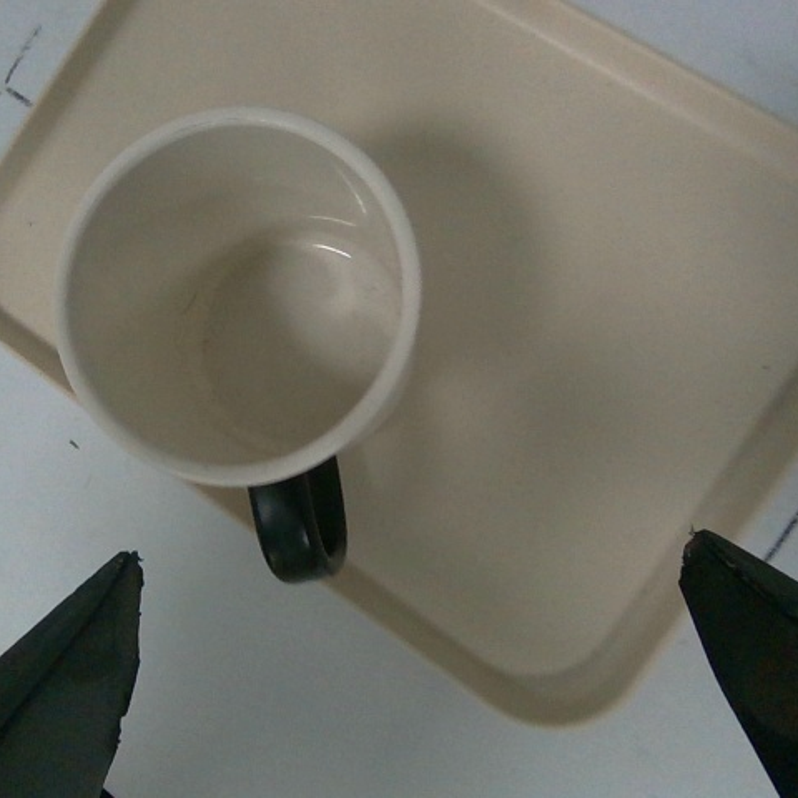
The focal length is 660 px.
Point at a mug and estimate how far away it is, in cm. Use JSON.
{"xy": [238, 290], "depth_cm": 25.5}
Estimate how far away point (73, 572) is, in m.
0.263
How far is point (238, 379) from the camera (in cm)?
25.3
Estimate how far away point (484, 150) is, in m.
0.247
